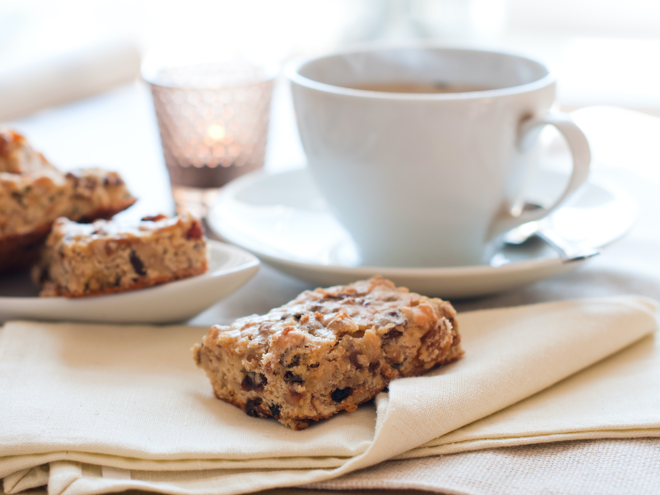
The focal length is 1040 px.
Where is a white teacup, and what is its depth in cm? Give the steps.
Location: (428, 147)
Opposite edges: (300, 132), (588, 168)
Size in the image = sqrt((588 - 300)**2 + (168 - 132)**2) = 290 px
True size ~ 10.4 cm
Distance from the camera = focal length * true size / size in the image = 1040 * 10.4 / 290 = 37.3 cm
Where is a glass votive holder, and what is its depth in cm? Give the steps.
Location: (210, 126)
Opposite edges: (194, 214), (222, 63)
Size in the image = sqrt((222 - 194)**2 + (214 - 63)**2) = 154 px
True size ~ 6.7 cm
Distance from the camera = focal length * true size / size in the image = 1040 * 6.7 / 154 = 45.2 cm
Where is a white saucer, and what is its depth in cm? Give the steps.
Location: (331, 250)
Opposite edges: (211, 229), (623, 234)
Size in the image = sqrt((623 - 211)**2 + (234 - 229)**2) = 412 px
True size ~ 16.0 cm
Distance from the camera = focal length * true size / size in the image = 1040 * 16.0 / 412 = 40.4 cm
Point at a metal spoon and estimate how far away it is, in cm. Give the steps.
Location: (549, 239)
Opposite edges: (515, 227), (600, 253)
Size in the image = sqrt((600 - 515)**2 + (253 - 227)**2) = 89 px
True size ~ 3.2 cm
Distance from the camera = focal length * true size / size in the image = 1040 * 3.2 / 89 = 37.4 cm
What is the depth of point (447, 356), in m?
0.31
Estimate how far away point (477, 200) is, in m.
0.37
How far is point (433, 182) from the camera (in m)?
0.36
